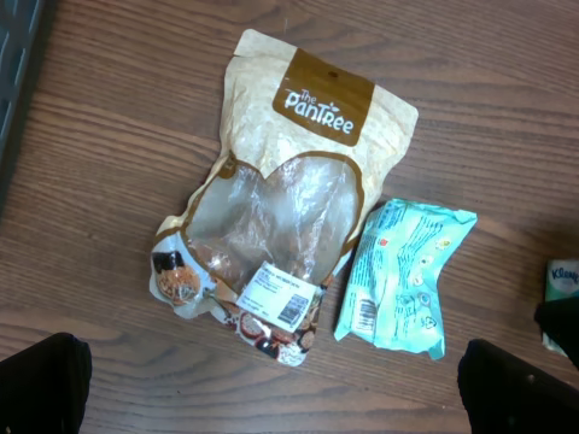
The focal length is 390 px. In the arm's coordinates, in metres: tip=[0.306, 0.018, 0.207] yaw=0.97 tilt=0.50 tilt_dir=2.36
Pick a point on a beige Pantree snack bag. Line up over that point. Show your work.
Beige Pantree snack bag: pixel (250, 253)
Going straight down, the gripper lands at: (245, 275)
Error right in the image ≈ 0.004 m
Error up in the image ≈ 0.015 m
Image right, in the arm's axes = (cos(yaw), sin(yaw)) = (cos(0.97), sin(0.97)) = (0.565, 0.825)
Image up, in the arm's axes = (-sin(yaw), cos(yaw)) = (-0.825, 0.565)
Move = error right · image right + error up · image up = 0.004 · (0.565, 0.825) + 0.015 · (-0.825, 0.565) = (-0.010, 0.012) m
New position = tip + move = (0.306, 0.018) + (-0.010, 0.012) = (0.296, 0.030) m
Length of the move = √((-0.010)² + 0.012²) = 0.016 m
Lined up already (within 0.02 m)? 0.016 < 0.02, so yes
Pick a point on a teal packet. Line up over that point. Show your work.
Teal packet: pixel (413, 235)
Going straight down, the gripper lands at: (245, 275)
Error right in the image ≈ 0.123 m
Error up in the image ≈ 0.028 m
Image right, in the arm's axes = (cos(yaw), sin(yaw)) = (cos(0.97), sin(0.97)) = (0.565, 0.825)
Image up, in the arm's axes = (-sin(yaw), cos(yaw)) = (-0.825, 0.565)
Move = error right · image right + error up · image up = 0.123 · (0.565, 0.825) + 0.028 · (-0.825, 0.565) = (0.046, 0.117) m
New position = tip + move = (0.306, 0.018) + (0.046, 0.117) = (0.352, 0.135) m
Length of the move = √(0.046² + 0.117²) = 0.126 m
Lined up already (within 0.02 m)? 0.126 ≥ 0.02, so no
